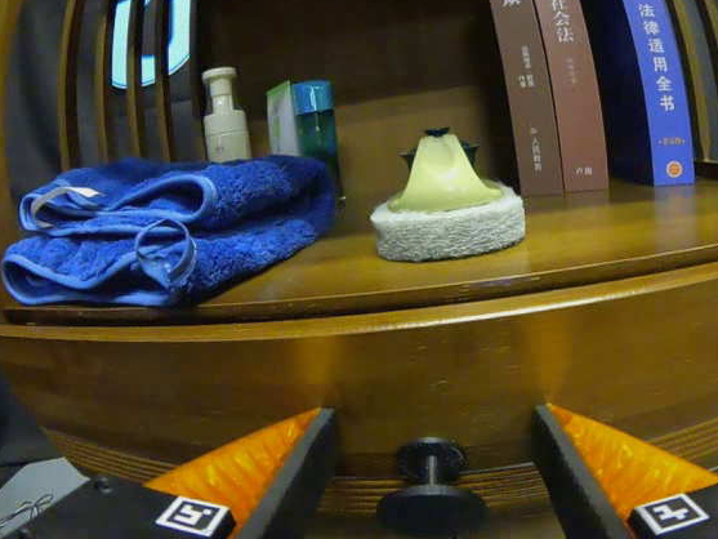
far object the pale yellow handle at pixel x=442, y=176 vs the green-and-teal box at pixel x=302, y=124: The green-and-teal box
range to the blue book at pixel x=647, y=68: 23.2 centimetres
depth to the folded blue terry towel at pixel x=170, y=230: 16.9 centimetres
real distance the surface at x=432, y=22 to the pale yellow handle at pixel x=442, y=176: 37.5 centimetres
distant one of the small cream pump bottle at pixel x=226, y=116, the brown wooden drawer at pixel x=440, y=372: The small cream pump bottle
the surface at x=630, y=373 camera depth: 11.8 centimetres
